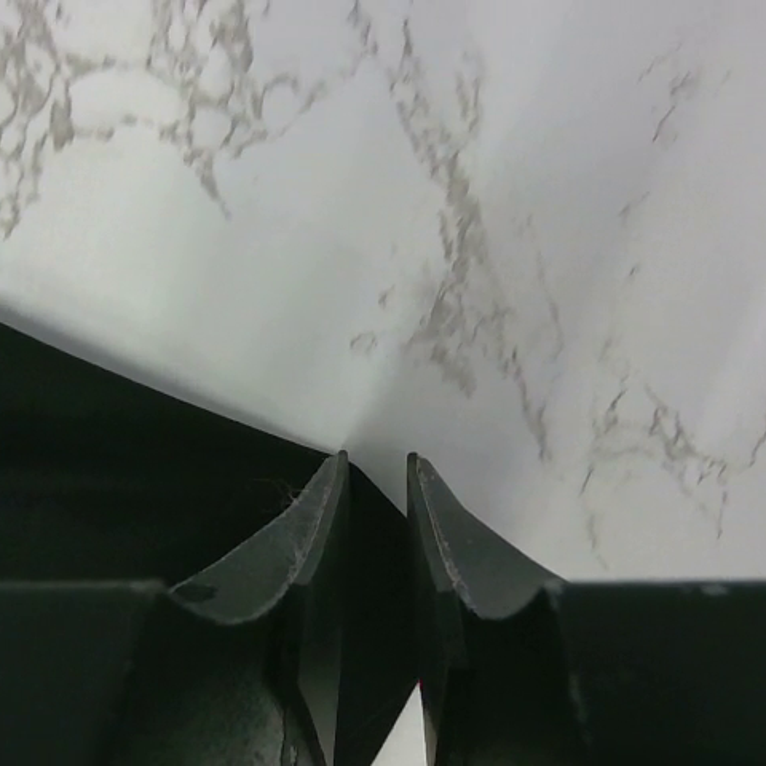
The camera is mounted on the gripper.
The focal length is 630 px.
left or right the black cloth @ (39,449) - left
